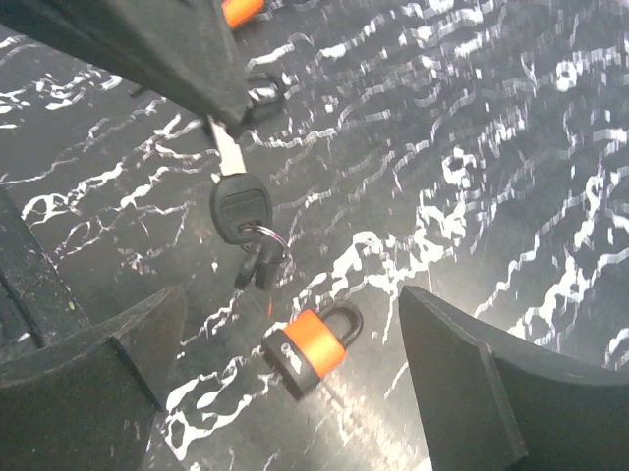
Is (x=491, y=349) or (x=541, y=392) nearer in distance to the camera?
(x=541, y=392)

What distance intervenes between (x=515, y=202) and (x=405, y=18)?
10.24 inches

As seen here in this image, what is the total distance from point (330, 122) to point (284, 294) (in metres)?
0.18

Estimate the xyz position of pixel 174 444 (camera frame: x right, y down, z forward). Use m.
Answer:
(-0.091, 0.136, 0.269)

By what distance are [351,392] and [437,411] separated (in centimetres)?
19.6

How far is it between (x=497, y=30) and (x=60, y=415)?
565mm

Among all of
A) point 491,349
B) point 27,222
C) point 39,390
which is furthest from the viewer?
point 27,222

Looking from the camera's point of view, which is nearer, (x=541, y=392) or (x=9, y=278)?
(x=541, y=392)

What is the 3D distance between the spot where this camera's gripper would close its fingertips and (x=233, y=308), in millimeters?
177

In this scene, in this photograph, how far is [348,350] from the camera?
1.010ft

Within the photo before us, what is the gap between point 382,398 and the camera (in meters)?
0.29

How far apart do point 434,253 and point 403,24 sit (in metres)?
0.29

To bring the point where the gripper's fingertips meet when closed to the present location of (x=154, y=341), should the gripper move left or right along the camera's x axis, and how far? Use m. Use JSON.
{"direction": "left", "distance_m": 0.030}

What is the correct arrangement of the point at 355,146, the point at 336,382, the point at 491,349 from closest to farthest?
1. the point at 491,349
2. the point at 336,382
3. the point at 355,146

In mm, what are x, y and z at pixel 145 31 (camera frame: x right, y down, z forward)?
(-46, -55, 113)

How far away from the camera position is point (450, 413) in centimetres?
10.0

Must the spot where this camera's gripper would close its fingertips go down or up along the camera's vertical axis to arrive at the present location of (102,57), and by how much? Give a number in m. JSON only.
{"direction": "up", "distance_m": 0.072}

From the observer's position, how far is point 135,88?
16.11 inches

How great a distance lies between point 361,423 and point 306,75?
1.087 ft

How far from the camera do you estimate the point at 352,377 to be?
0.981ft

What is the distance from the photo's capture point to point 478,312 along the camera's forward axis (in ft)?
1.08

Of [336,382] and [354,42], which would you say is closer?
[336,382]

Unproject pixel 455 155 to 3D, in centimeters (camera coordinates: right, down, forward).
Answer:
(13.1, -7.5, 40.3)

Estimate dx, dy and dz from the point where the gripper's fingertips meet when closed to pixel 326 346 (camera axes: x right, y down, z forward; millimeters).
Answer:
(22, 56, 138)

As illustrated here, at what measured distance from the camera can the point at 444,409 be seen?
0.340ft

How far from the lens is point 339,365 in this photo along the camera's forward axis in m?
0.30

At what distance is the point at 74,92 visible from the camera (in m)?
0.40
